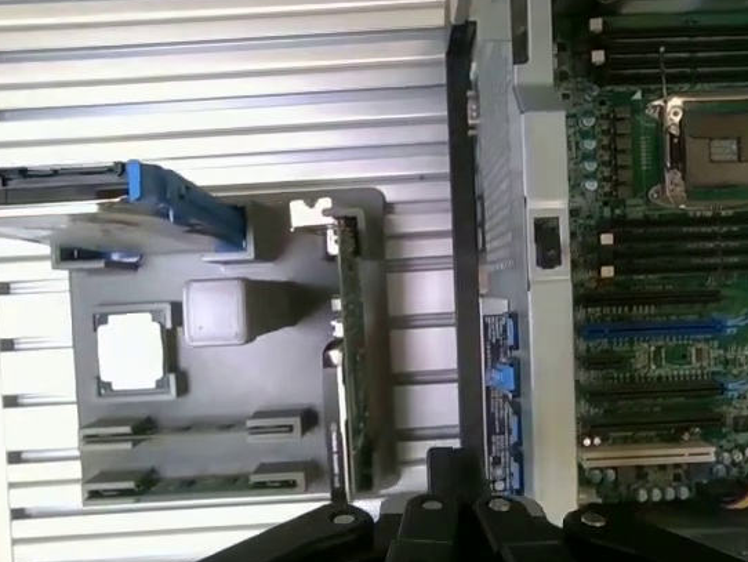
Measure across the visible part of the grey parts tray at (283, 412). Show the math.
Real span ≈ 21.6 cm
Edge pixels: (74, 356), (387, 342)
Span in the image = sqrt((387 - 74)^2 + (356 - 342)^2) = 313 px
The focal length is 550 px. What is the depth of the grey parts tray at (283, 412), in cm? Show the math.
Distance = focal length * real span / span in the image = 550 * 21.6 / 313 = 38.0 cm
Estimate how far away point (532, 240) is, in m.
0.208
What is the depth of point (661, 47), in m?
0.353
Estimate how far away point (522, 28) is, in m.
0.222
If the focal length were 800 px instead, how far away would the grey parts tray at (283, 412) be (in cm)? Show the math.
Distance = focal length * real span / span in the image = 800 * 21.6 / 313 = 55.2 cm
